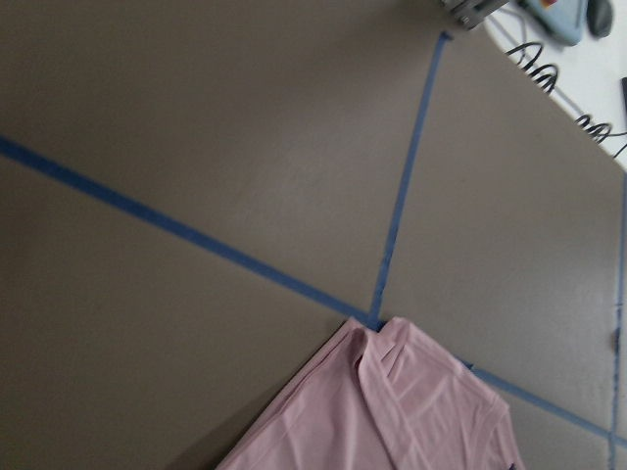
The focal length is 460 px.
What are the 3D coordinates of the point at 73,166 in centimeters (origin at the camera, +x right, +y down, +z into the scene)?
(-14.7, -4.3, 28.0)

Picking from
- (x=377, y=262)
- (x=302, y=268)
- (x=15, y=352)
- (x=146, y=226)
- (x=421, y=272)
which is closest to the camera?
(x=15, y=352)

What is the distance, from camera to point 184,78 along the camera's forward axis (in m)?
0.329

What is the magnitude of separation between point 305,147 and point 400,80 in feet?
0.482

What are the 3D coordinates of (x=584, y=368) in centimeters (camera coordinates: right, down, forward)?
(32.4, 15.7, 54.4)

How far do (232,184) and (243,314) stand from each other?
95 mm

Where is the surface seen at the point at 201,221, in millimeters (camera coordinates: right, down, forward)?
(-78, -11, 316)

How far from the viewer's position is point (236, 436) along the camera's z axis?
0.306 m

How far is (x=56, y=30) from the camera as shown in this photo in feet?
0.947

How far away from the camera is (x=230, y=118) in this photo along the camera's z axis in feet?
1.125

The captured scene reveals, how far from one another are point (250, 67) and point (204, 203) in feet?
0.399

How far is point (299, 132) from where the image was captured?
1.230ft

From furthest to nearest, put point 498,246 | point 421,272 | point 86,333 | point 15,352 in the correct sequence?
point 498,246 → point 421,272 → point 86,333 → point 15,352

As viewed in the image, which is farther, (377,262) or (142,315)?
(377,262)

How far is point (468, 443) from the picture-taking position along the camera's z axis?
1.373ft

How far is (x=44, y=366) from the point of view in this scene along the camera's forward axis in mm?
254

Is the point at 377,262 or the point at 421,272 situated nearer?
the point at 377,262

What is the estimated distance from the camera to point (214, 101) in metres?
0.339

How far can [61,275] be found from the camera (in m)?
0.265

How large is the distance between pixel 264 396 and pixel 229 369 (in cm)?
3.3

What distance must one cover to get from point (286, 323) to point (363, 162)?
0.163 meters

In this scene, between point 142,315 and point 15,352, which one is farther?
point 142,315

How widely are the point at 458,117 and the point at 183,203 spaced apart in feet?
1.065
